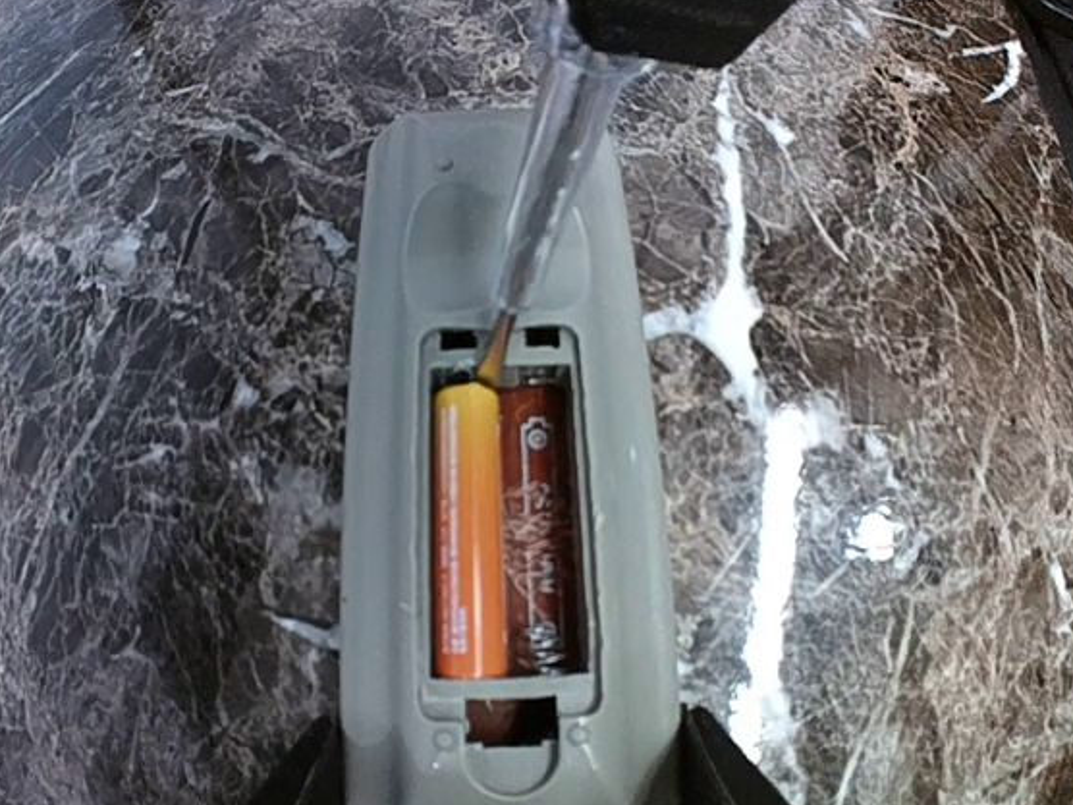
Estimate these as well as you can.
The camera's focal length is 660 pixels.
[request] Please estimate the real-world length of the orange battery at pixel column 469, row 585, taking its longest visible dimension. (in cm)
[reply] About 4.1 centimetres.
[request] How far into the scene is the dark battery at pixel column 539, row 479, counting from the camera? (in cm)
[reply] 9.7 centimetres or so.
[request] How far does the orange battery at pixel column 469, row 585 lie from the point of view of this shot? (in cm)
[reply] It's roughly 8.7 centimetres from the lens.
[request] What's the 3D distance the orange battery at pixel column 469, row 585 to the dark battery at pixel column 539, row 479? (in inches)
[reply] Roughly 0.8 inches.
